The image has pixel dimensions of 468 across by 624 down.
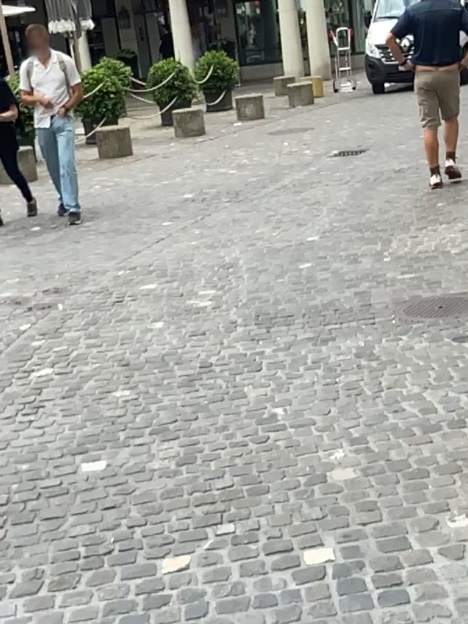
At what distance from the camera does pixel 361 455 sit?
434 centimetres

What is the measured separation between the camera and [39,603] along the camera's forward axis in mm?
3537

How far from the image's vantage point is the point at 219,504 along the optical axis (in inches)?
161

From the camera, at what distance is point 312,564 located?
3.52 metres
